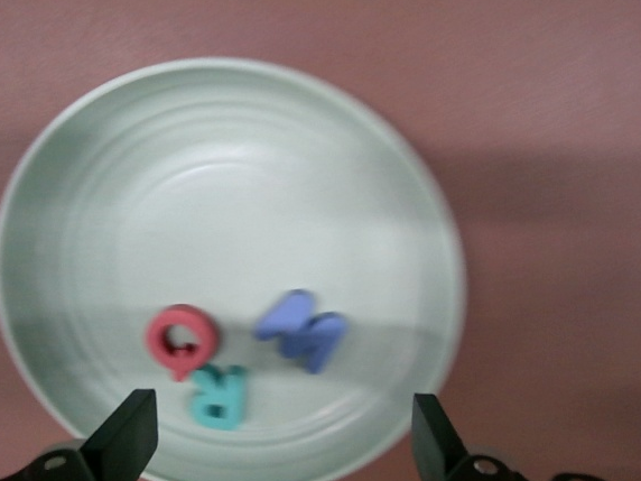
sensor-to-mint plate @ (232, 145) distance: 0.191 m
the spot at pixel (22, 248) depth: 0.185 m
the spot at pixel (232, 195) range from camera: 0.197 m
